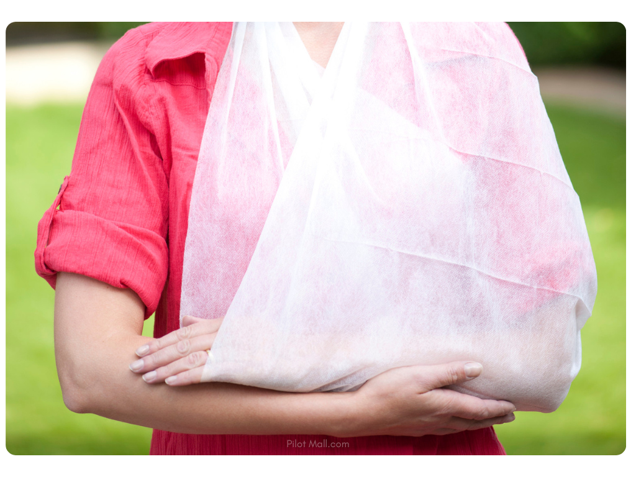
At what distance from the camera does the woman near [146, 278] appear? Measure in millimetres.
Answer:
About 783 millimetres from the camera.
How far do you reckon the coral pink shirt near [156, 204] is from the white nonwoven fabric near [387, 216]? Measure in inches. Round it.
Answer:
That's roughly 9 inches.
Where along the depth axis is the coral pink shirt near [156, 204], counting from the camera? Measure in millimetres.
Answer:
The depth is 797 millimetres.
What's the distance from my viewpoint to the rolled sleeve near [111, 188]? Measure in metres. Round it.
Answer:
I'd say 0.79 metres.
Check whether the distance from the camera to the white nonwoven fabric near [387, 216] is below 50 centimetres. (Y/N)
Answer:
N
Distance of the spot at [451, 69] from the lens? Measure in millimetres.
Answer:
I'd estimate 833 millimetres.
